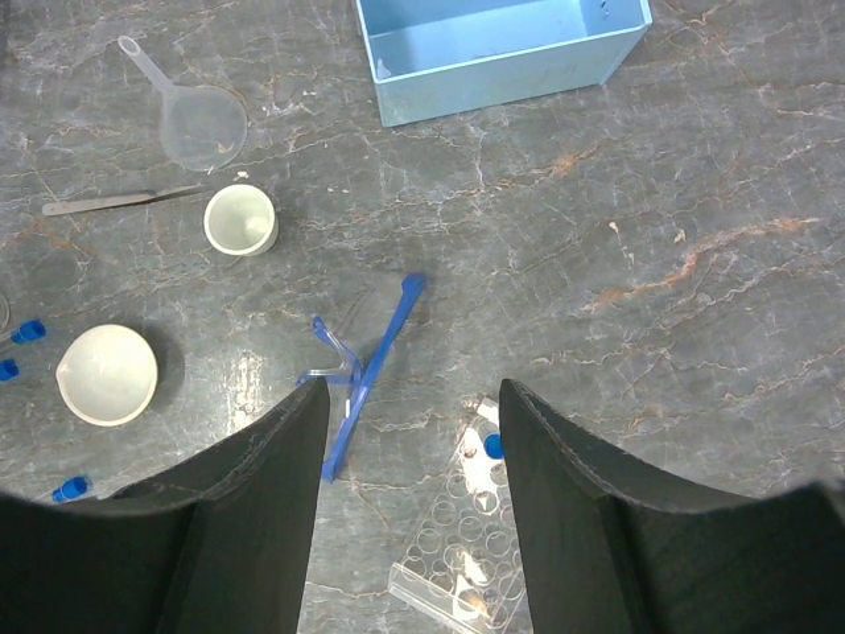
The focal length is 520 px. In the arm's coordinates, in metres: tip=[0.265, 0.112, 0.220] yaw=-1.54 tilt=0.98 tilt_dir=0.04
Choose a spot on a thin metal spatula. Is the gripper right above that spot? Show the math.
Thin metal spatula: pixel (145, 197)
Spot straight below the gripper: (422, 382)
Gap right in the image ≈ -0.196 m
Gap up in the image ≈ 0.133 m
Image right, in the arm's axes = (cos(yaw), sin(yaw)) = (cos(-1.54), sin(-1.54)) = (0.031, -1.000)
Image up, in the arm's axes = (-sin(yaw), cos(yaw)) = (1.000, 0.031)
Move = gap right × image right + gap up × image up = -0.196 × (0.031, -1.000) + 0.133 × (1.000, 0.031) = (0.127, 0.200) m
New position = tip + move = (0.265, 0.112) + (0.127, 0.200) = (0.392, 0.312) m
Length of the move = √(0.127² + 0.200²) = 0.237 m
Lined up (within 0.02 m)? 0.237 ≥ 0.02, so no
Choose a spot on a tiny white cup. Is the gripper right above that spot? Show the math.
Tiny white cup: pixel (242, 225)
Spot straight below the gripper: (422, 382)
Gap right in the image ≈ -0.119 m
Gap up in the image ≈ 0.107 m
Image right, in the arm's axes = (cos(yaw), sin(yaw)) = (cos(-1.54), sin(-1.54)) = (0.031, -1.000)
Image up, in the arm's axes = (-sin(yaw), cos(yaw)) = (1.000, 0.031)
Move = gap right × image right + gap up × image up = -0.119 × (0.031, -1.000) + 0.107 × (1.000, 0.031) = (0.103, 0.122) m
New position = tip + move = (0.265, 0.112) + (0.103, 0.122) = (0.368, 0.234) m
Length of the move = √(0.103² + 0.122²) = 0.160 m
Lined up (within 0.02 m)? 0.160 ≥ 0.02, so no
